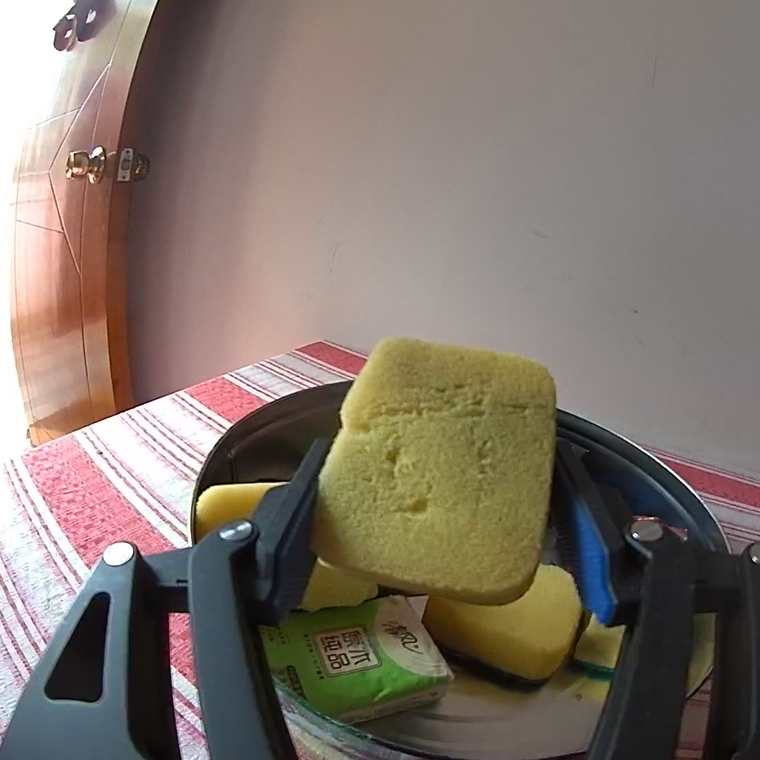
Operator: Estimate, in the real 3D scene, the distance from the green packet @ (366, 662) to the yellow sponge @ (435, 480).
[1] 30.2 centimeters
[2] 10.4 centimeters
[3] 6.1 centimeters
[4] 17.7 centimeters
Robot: 2
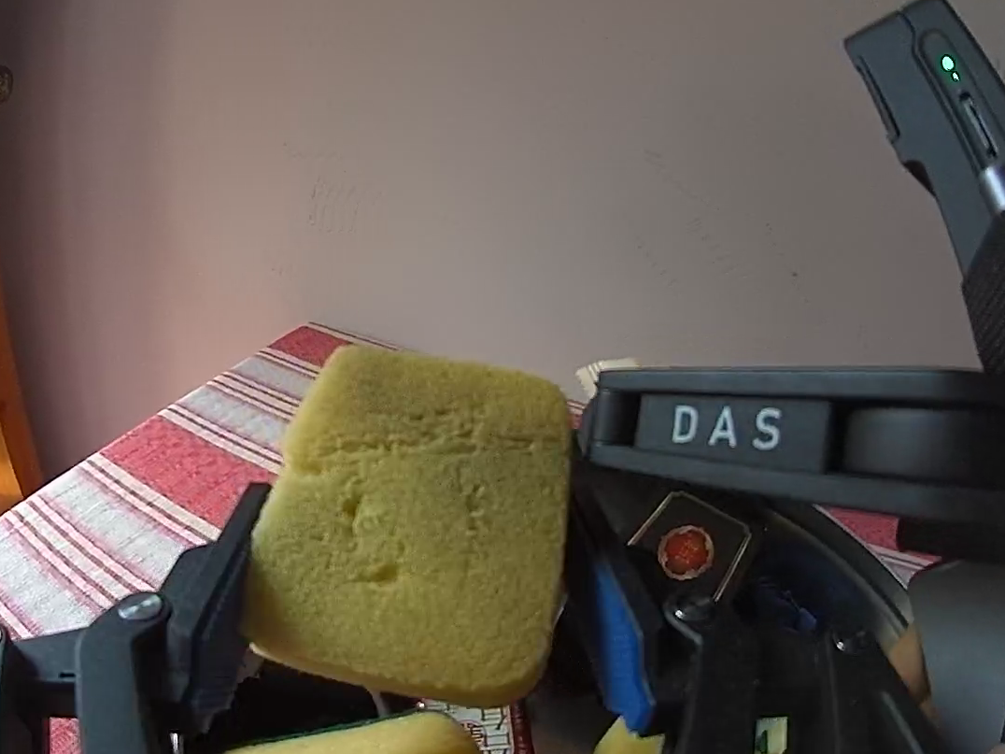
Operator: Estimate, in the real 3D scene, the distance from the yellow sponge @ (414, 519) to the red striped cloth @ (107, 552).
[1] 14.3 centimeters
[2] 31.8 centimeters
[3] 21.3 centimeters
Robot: 3
